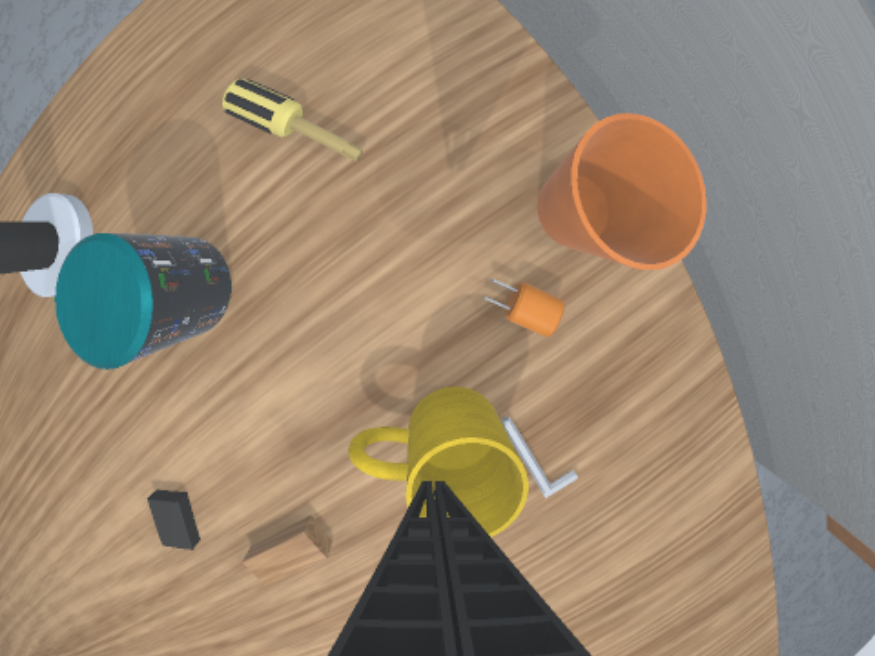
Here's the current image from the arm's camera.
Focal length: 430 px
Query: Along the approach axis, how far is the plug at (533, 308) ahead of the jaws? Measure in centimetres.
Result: 13.7 centimetres ahead.
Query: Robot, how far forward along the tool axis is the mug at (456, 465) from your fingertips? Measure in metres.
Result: Still 0.165 metres.
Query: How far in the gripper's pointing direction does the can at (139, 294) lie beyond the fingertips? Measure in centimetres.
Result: Roughly 5.7 centimetres ahead of the tips.
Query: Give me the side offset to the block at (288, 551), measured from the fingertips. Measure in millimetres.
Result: Approximately 102 millimetres to the left.
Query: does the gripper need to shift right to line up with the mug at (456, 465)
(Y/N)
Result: Y.
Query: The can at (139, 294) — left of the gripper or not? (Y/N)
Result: Y.
